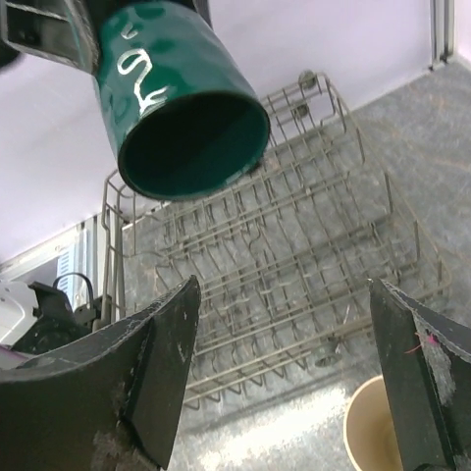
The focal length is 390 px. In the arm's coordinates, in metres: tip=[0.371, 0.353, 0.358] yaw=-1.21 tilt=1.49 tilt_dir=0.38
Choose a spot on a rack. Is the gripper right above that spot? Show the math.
Rack: pixel (283, 250)
Spot straight below the gripper: (363, 409)
Offset right in the picture ≈ -0.107 m
Offset up in the picture ≈ 0.255 m
Picture right, in the arm's axes = (cos(yaw), sin(yaw)) = (cos(-1.21), sin(-1.21)) = (0.353, -0.936)
Picture up, in the arm's axes = (-sin(yaw), cos(yaw)) = (0.936, 0.353)
Move = offset right × picture right + offset up × picture up = -0.107 × (0.353, -0.936) + 0.255 × (0.936, 0.353) = (0.201, 0.190) m
Goal = tip + move = (0.371, 0.353) + (0.201, 0.190) = (0.572, 0.543) m
Length of the move = √(0.201² + 0.190²) = 0.277 m
Lined up (within 0.02 m)? 0.277 ≥ 0.02, so no
